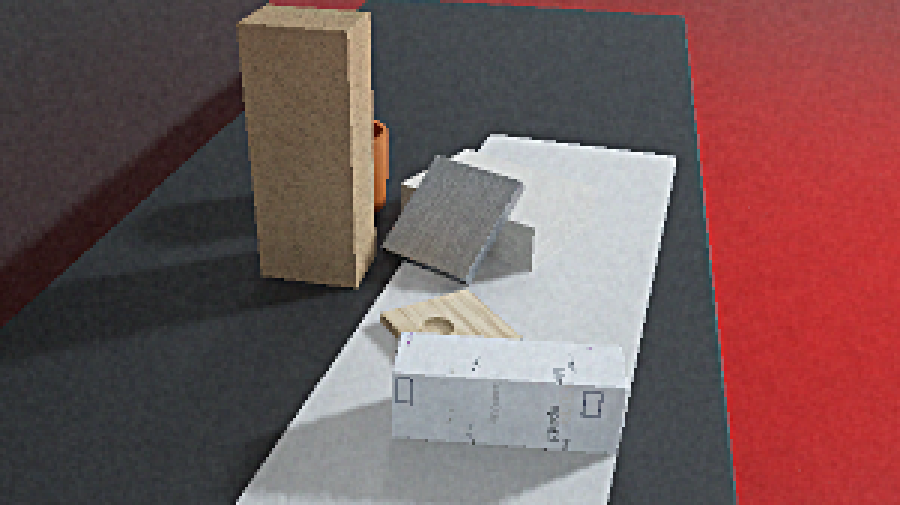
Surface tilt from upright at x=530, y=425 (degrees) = 0
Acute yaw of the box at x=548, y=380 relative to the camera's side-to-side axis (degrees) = 5
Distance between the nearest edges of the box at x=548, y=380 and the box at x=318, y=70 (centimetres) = 14
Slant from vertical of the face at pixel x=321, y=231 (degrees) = 0
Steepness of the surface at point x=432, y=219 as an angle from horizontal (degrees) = 37
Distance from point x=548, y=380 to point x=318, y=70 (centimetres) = 28
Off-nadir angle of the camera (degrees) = 62
